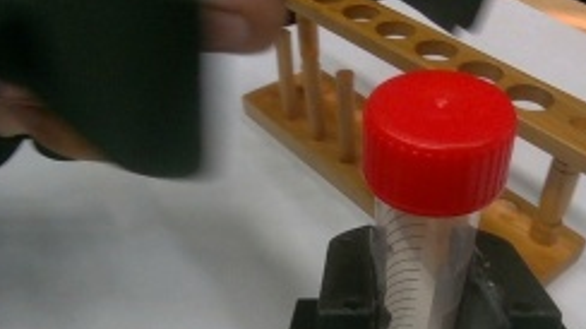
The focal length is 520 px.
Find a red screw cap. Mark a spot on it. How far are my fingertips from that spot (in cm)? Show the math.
Where the fingertips would meet: pixel (405, 274), depth ≈ 11.2 cm
Red screw cap: pixel (440, 116), depth ≈ 5.7 cm
Ahead = object depth - fingertip depth = 5.7 - 11.2 = -5.5 cm
Right of the fingertips ≈ -0.1 cm
Down from the fingertips ≈ -2.0 cm
Total distance = √(ahead² + right² + down²) = √((-5.5)² + (-0.1)² + (-2.0)²) = 5.9 cm
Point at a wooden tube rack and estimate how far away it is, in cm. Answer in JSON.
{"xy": [306, 106], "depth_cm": 32.7}
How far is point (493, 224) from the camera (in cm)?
28.6
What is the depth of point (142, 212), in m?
0.313
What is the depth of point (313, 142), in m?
0.335
